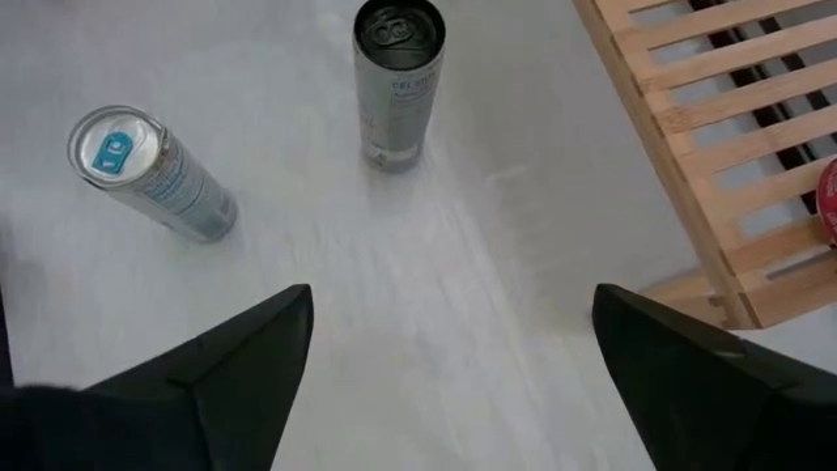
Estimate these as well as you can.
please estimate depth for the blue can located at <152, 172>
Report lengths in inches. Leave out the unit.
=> 9.7
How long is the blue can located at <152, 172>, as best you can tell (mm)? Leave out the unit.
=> 135
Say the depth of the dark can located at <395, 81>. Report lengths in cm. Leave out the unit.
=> 25.9
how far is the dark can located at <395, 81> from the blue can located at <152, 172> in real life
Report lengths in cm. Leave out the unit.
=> 15.3
